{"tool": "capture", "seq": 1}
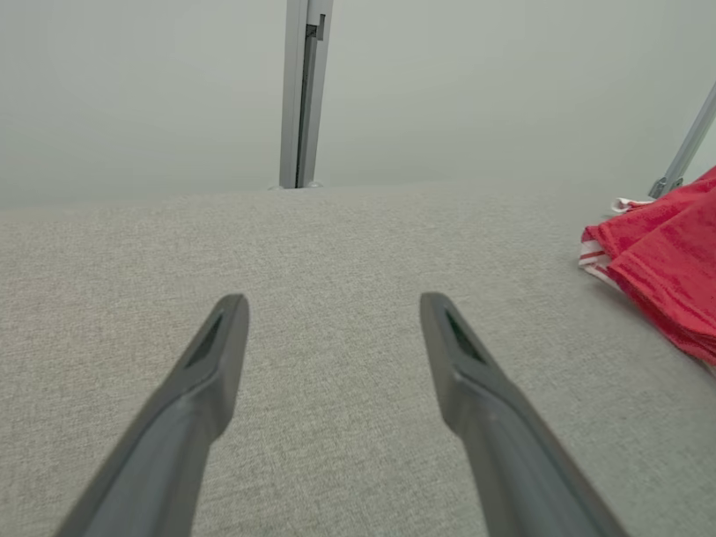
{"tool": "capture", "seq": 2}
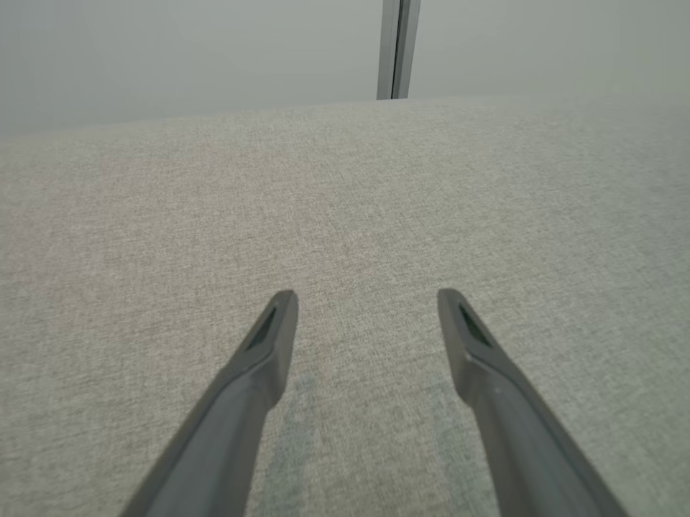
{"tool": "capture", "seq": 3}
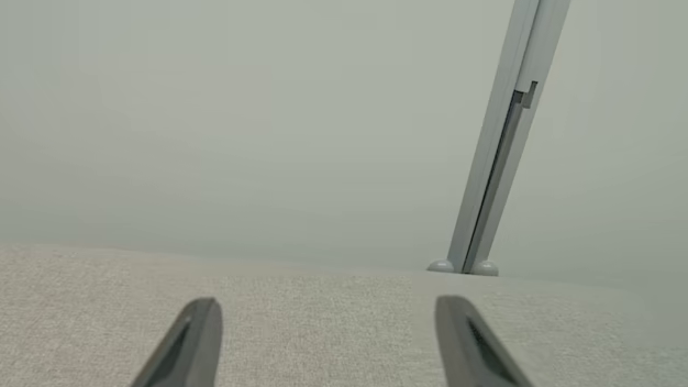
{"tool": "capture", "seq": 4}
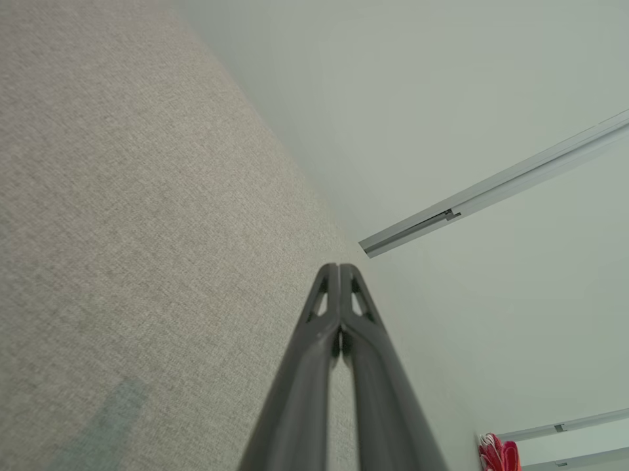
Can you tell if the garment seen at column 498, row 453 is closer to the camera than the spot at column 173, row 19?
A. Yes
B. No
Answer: B
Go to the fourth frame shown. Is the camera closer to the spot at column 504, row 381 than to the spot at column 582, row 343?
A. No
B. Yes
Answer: A
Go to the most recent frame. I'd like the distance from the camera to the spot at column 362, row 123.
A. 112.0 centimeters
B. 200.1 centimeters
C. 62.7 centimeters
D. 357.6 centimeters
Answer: C
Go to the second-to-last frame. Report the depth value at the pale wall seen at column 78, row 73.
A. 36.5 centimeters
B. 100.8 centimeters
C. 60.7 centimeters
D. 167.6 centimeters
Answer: C
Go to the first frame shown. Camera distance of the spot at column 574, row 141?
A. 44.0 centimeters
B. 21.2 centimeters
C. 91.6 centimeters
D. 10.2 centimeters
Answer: C
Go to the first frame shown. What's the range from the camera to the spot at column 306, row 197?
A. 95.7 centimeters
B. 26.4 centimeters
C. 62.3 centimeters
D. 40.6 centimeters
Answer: D
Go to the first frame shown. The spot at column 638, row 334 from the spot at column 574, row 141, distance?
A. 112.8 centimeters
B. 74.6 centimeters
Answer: B
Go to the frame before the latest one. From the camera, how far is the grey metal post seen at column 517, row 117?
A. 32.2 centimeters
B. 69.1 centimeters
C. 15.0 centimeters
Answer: B
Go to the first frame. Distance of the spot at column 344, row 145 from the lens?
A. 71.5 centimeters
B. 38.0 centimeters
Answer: A
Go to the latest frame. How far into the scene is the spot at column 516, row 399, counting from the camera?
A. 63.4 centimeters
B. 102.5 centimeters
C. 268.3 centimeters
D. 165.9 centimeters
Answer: B
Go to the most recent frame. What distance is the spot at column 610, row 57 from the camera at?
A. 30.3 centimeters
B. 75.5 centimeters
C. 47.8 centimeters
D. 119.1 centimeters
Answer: C
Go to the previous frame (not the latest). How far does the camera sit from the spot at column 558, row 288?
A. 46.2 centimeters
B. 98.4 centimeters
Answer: A
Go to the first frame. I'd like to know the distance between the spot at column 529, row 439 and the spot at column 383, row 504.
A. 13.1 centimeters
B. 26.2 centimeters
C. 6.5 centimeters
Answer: A
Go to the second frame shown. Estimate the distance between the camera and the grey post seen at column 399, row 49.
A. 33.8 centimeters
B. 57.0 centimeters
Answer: B
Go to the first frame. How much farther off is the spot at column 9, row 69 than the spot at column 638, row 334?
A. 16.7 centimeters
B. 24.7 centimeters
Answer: A
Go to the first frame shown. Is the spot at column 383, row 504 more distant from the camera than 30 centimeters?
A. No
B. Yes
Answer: A
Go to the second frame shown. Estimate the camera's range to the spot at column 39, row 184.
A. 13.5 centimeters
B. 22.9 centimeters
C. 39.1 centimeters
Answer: B
